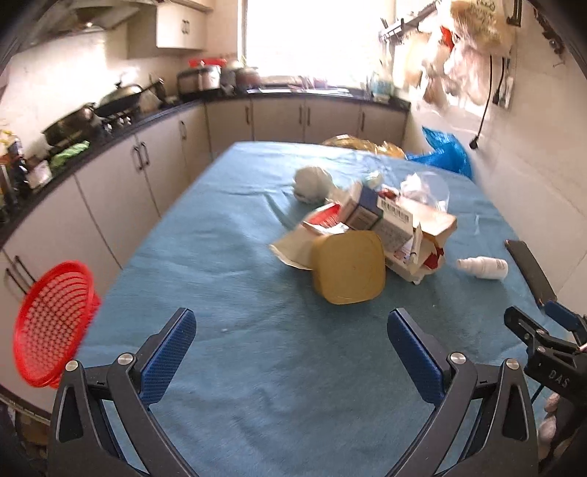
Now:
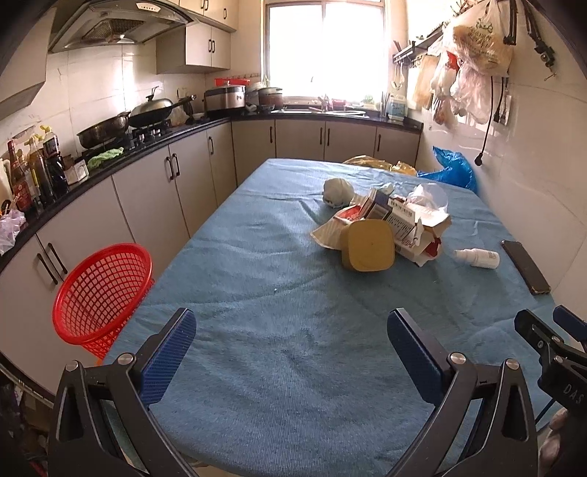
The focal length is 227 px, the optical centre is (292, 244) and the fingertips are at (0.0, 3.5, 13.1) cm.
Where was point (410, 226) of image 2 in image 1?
[406, 235]
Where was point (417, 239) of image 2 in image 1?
[416, 253]
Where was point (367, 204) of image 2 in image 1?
[348, 206]
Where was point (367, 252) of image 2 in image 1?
[347, 278]
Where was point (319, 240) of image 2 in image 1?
[284, 255]
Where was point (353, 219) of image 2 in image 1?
[329, 227]
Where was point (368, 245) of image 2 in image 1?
[348, 269]
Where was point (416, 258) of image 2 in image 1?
[413, 276]
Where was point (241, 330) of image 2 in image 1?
[183, 386]
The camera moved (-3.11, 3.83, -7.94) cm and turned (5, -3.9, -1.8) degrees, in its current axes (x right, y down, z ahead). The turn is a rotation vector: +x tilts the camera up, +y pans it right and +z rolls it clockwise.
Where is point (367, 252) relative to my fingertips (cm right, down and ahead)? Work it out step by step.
Same point in image 1: (347, 278)
Lens distortion: small
With the camera's turn undone = (347, 278) rotated by (-5, 3.9, 1.8) degrees = (363, 301)
Shift in y = 301 - 252 = 49 px
Pixels from centre = 301 - 244 = 57 px
Depth = (focal length * move down - pixels from centre * move ahead) / shift = (227 * 3.83 - 57 * (-7.94)) / 49 = (869.41 - (-452.58)) / 49 = 1321.99 / 49 = 27.0 cm
Right of the camera: about 9.3 cm
Down from the camera: about 0.9 cm
Offset = (right, down, depth) - fingertips = (9.3, 0.9, 27.0) - (0.0, 3.5, 13.1) = (9.3, -2.6, 13.9) cm
Between the fingers? no
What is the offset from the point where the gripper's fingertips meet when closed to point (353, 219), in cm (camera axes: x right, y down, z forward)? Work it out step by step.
Same point in image 1: (329, 227)
Lens distortion: small
With the camera's turn undone = (329, 227) rotated by (-5, 3.9, 1.8) degrees = (345, 248)
Shift in y = 248 - 219 = 29 px
Pixels from centre = 248 - 244 = 4 px
Depth = (focal length * move down - pixels from centre * move ahead) / shift = (227 * 3.83 - 4 * (-7.94)) / 29 = (869.41 - (-31.76)) / 29 = 901.17 / 29 = 31.1 cm
Right of the camera: about 8.6 cm
Down from the camera: about -3.5 cm
Offset = (right, down, depth) - fingertips = (8.6, -3.5, 31.1) - (0.0, 3.5, 13.1) = (8.6, -7.0, 18.0) cm
Between the fingers? no
